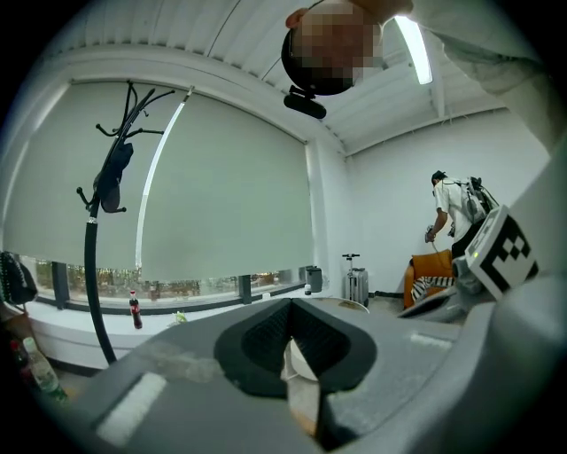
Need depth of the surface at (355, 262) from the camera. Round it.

about 1.9 meters

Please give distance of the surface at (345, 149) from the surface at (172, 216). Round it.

about 2.8 meters

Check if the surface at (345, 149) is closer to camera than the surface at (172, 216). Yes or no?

no

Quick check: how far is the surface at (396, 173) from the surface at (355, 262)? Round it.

about 1.6 meters

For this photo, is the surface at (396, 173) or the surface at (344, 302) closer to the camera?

the surface at (344, 302)

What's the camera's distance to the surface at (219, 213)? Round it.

about 1.0 meters

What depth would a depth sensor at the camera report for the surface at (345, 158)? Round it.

about 2.4 meters

